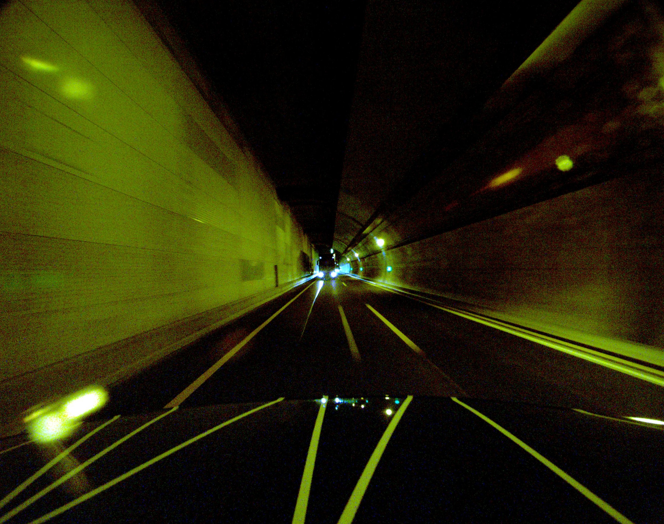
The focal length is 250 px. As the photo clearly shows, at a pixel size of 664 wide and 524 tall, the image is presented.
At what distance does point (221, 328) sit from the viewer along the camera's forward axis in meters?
6.77

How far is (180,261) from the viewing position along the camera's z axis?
21.0 feet

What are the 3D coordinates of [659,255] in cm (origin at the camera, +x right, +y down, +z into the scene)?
(550, -9, 434)

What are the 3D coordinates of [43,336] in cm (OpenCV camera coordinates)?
(-385, 99, 320)

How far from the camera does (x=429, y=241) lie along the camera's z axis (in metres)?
13.4

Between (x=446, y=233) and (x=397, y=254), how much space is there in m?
8.76

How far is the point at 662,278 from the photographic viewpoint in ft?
14.0

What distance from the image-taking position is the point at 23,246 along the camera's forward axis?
3.07m

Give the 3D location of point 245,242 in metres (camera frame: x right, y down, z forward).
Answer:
(-4.08, -0.91, 11.62)

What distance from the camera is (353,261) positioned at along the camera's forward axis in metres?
57.4

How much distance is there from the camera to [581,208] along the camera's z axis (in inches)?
215

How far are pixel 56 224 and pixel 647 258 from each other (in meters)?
9.50

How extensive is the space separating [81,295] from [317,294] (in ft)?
43.3

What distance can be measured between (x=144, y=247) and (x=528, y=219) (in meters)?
9.40

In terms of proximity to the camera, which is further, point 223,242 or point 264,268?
point 264,268

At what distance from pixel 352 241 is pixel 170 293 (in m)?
32.2

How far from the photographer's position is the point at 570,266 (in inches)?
232

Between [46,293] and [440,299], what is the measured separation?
486 inches

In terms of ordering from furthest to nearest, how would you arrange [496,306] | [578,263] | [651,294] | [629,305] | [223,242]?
1. [223,242]
2. [496,306]
3. [578,263]
4. [629,305]
5. [651,294]

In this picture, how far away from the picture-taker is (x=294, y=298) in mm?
14050

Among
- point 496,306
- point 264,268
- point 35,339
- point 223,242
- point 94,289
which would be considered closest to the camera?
point 35,339

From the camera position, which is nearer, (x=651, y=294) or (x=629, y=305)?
(x=651, y=294)

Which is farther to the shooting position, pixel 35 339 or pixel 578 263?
pixel 578 263
